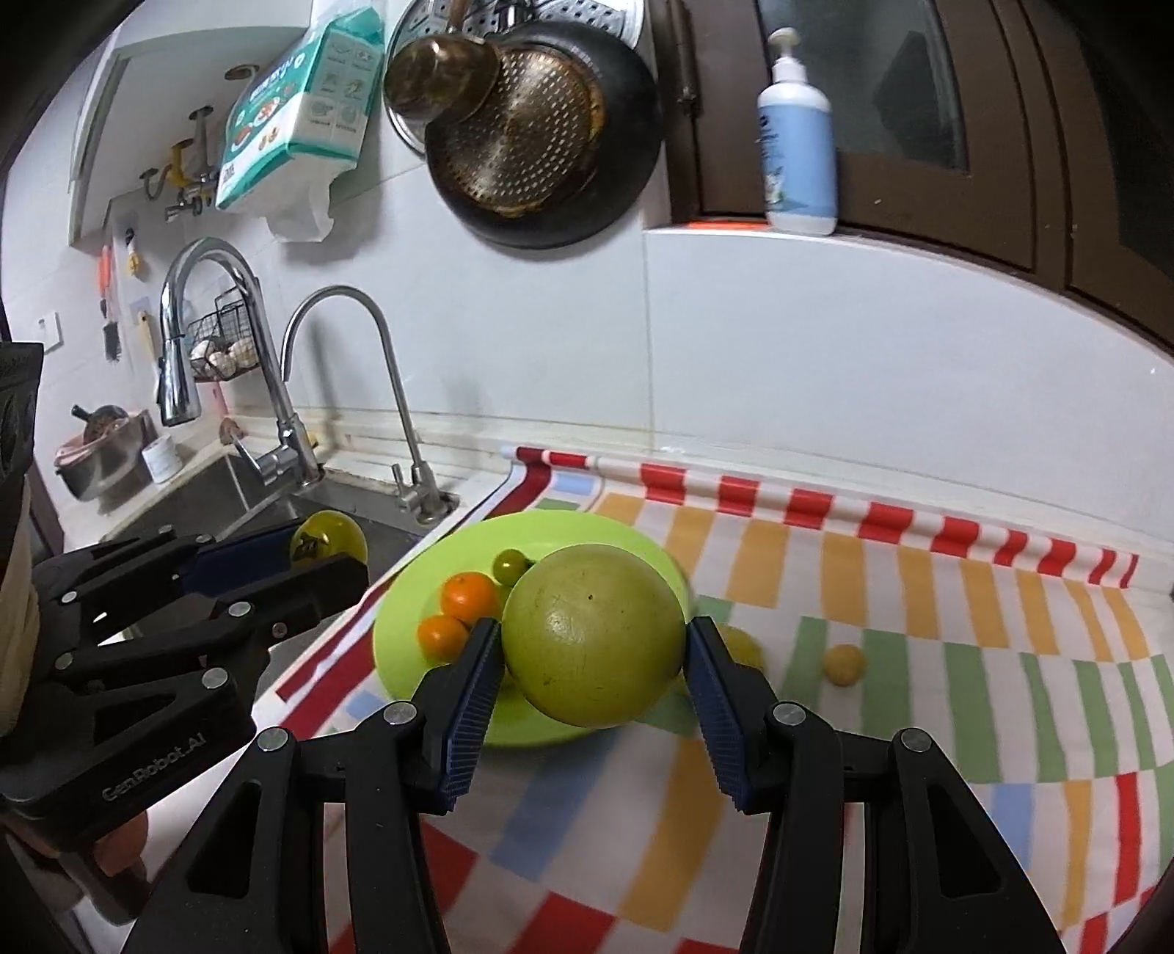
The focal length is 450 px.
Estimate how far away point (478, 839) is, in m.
0.18
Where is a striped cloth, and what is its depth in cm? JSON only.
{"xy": [837, 568], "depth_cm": 33.2}
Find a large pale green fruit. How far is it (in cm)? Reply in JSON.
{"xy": [593, 627], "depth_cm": 9.9}
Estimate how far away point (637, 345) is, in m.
0.38
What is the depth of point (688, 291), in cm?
33.7
